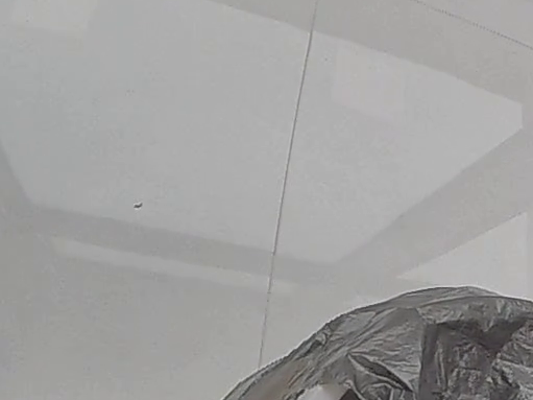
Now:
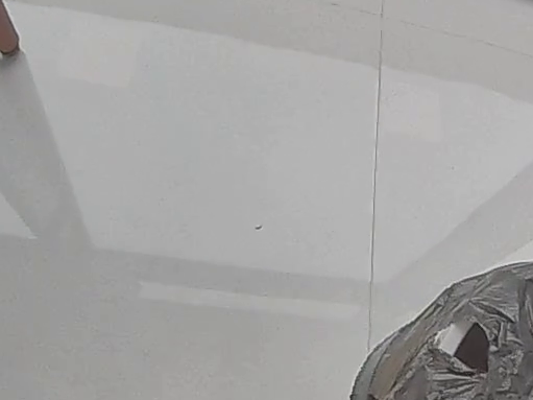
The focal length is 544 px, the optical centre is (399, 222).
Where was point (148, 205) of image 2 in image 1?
[10, 168]
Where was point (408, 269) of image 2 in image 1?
[318, 270]
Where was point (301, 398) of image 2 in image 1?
out of view
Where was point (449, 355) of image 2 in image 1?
out of view
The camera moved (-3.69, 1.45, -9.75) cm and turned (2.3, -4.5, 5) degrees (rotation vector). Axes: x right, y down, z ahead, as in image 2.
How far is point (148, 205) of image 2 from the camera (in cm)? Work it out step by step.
Same point in image 1: (10, 168)
Lens distortion: too large to triangulate
Depth ≈ 48.8 cm
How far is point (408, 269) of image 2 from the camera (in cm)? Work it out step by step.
Same point in image 1: (318, 270)
Lens distortion: small
With the camera's turn undone = (318, 270) rotated by (-2.3, 4.5, -5) degrees = (366, 297)
Parallax in x = 366 − 408 = -42 px
Pixels from centre = 366 − 399 = -33 px
Depth = (focal length × move right − pixels from centre × move ahead) / parallax = (544 × (-3.69) − (-33) × (-9.75)) / (-42) = (-2007.36 − 321.75) / (-42) = -2329.11 / (-42) = 55.5 cm
